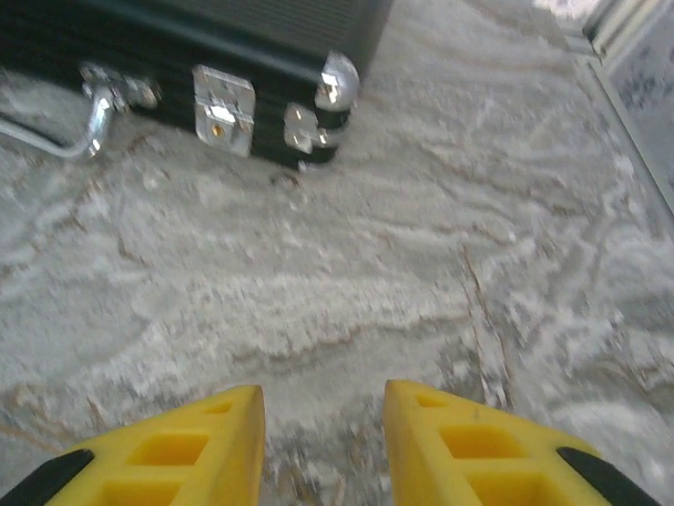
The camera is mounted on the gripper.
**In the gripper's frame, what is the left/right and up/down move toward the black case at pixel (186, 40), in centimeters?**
The sideways and vertical offset from the gripper's axis to the black case at pixel (186, 40) is 5.4 cm to the left and 7.1 cm up.

